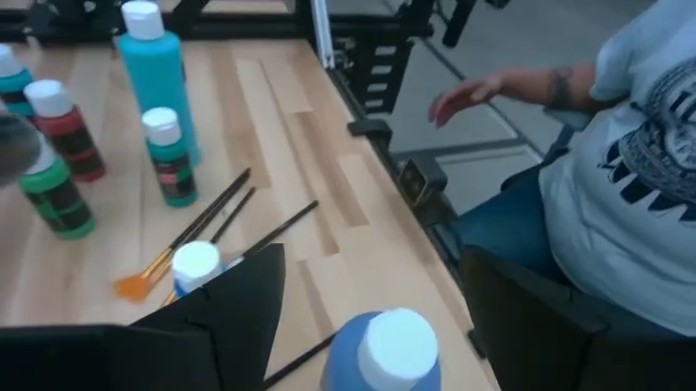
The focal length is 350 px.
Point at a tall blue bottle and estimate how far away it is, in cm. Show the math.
Position in the image: (148, 45)
Endpoints: (135, 92), (183, 76)
Apparent span = √((183 − 135)² + (92 − 76)²) = 51 px
Actual span ≈ 4.4 cm
Distance from the camera = focal length × actual span ÷ apparent span = 350 × 4.4 ÷ 51 = 30.2 cm
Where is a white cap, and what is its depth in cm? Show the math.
Position in the image: (51, 102)
Endpoints: (34, 107), (64, 89)
Apparent span = √((64 − 34)² + (107 − 89)²) = 35 px
Actual span ≈ 2.8 cm
Distance from the camera = focal length × actual span ÷ apparent span = 350 × 2.8 ÷ 35 = 28.0 cm
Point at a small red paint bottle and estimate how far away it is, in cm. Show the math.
Position in the image: (61, 125)
Endpoints: (39, 80), (89, 180)
Apparent span = √((89 − 39)² + (180 − 80)²) = 112 px
Actual span ≈ 10.1 cm
Distance from the camera = focal length × actual span ÷ apparent span = 350 × 10.1 ÷ 112 = 31.6 cm
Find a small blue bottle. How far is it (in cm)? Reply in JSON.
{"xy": [17, 104], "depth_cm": 35.3}
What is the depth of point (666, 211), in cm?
43.4
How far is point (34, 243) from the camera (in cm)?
30.9
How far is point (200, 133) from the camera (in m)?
0.44
